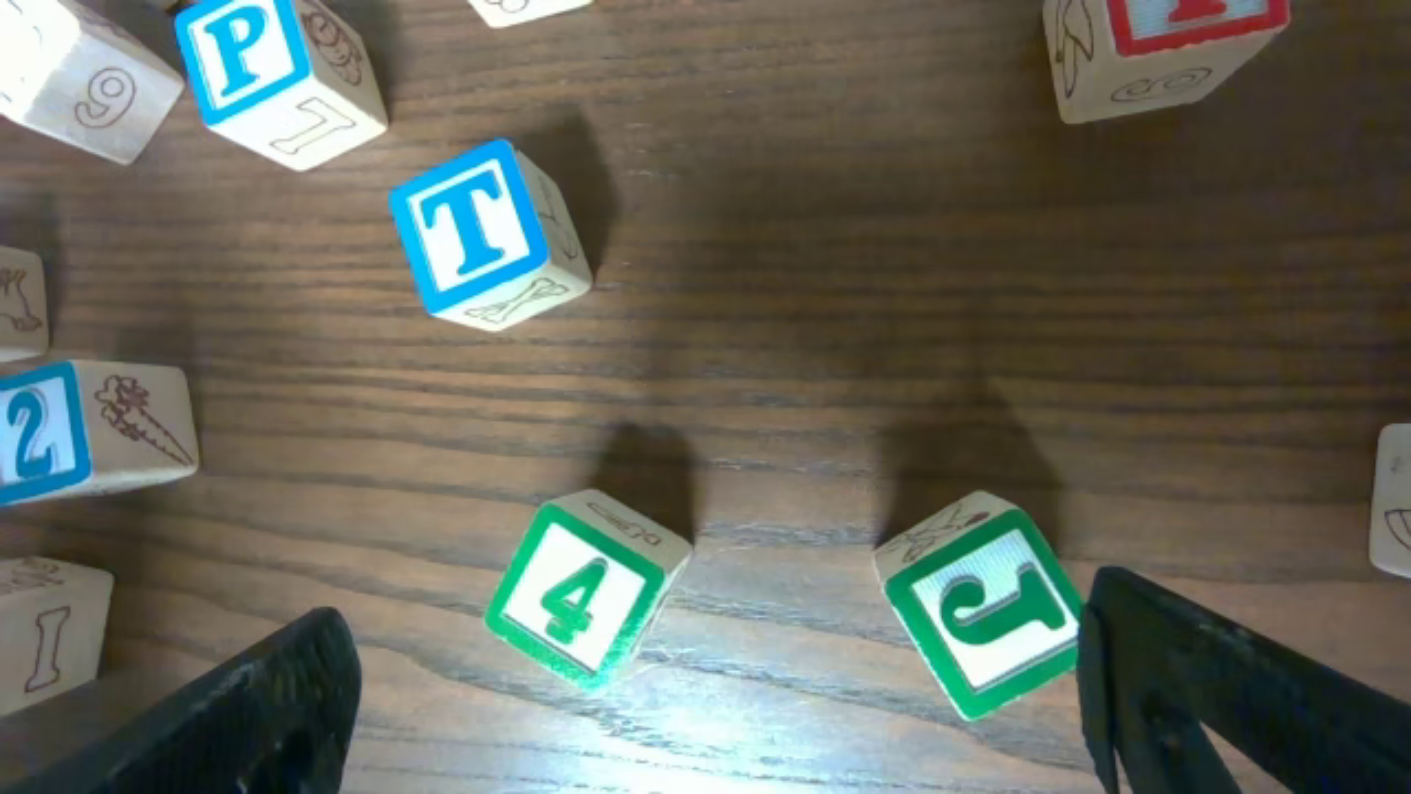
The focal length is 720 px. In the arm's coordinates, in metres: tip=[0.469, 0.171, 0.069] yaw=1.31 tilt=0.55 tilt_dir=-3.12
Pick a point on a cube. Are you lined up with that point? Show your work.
Cube: pixel (977, 587)
Spot straight below the gripper: (752, 575)
Error right in the image ≈ 0.045 m
Error up in the image ≈ 0.004 m
Image right, in the arm's axes = (cos(yaw), sin(yaw)) = (cos(1.31), sin(1.31)) = (0.258, 0.966)
Image up, in the arm's axes = (-sin(yaw), cos(yaw)) = (-0.966, 0.258)
Move = error right × image right + error up × image up = 0.045 × (0.258, 0.966) + 0.004 × (-0.966, 0.258) = (0.008, 0.045) m
Target = tip + move = (0.469, 0.171) + (0.008, 0.045) = (0.477, 0.216) m
Length of the move = √(0.008² + 0.045²) = 0.046 m
Lined up (within 0.02 m)? 0.046 ≥ 0.02, so no
